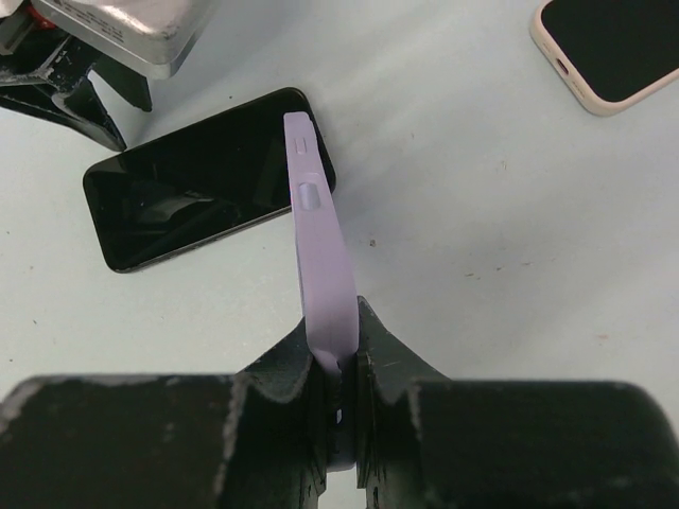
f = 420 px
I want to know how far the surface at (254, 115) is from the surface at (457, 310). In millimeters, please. 165 mm
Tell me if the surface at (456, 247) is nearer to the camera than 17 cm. no
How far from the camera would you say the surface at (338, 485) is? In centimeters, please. 23.1 cm
